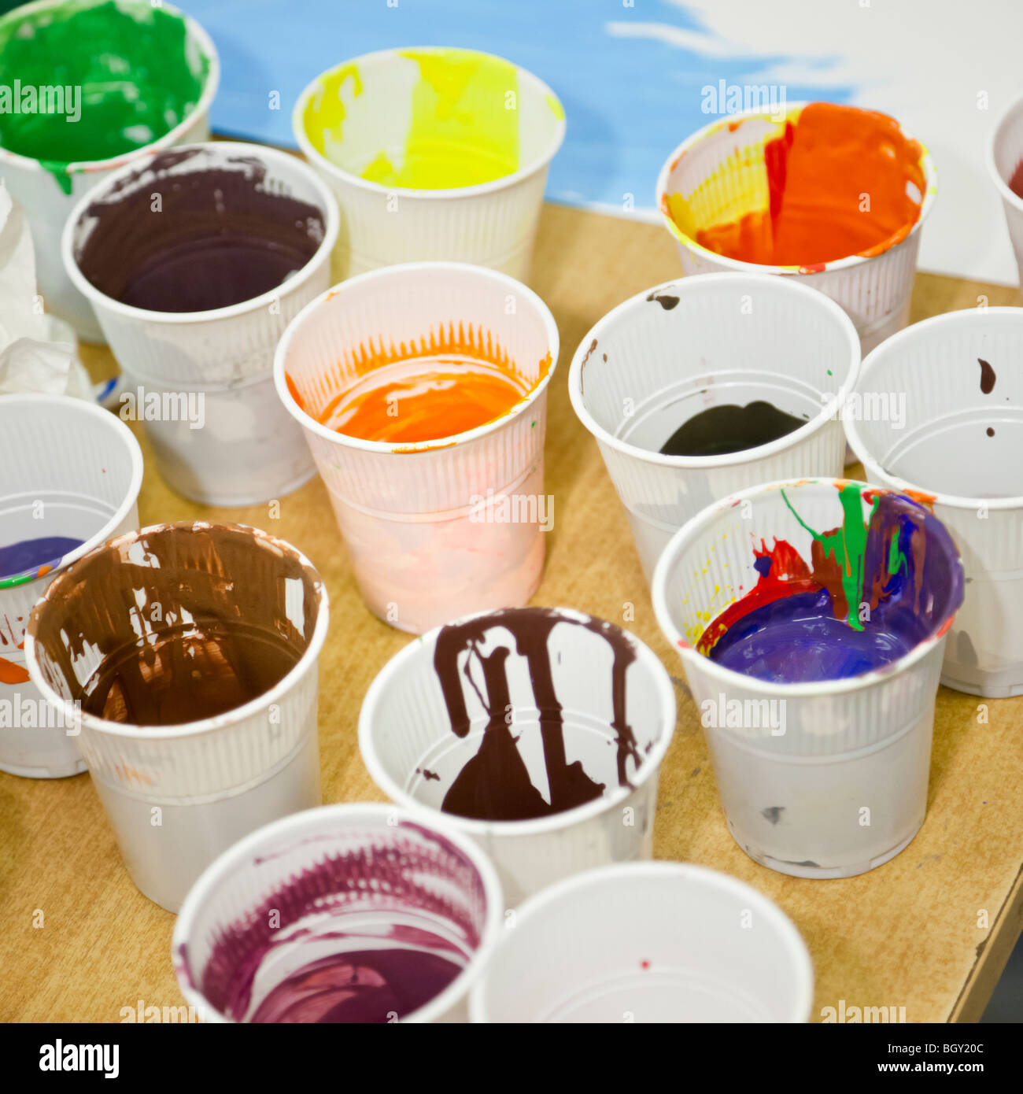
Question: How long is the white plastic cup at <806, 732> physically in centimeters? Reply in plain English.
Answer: It's about 9.1 cm long.

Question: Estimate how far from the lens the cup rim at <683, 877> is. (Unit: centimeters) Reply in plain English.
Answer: Around 45.3 cm.

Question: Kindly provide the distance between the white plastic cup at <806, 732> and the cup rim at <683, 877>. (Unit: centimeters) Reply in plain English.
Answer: Approximately 5.3 cm.

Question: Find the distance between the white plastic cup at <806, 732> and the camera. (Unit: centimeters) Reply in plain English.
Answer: About 48.8 cm from the camera.

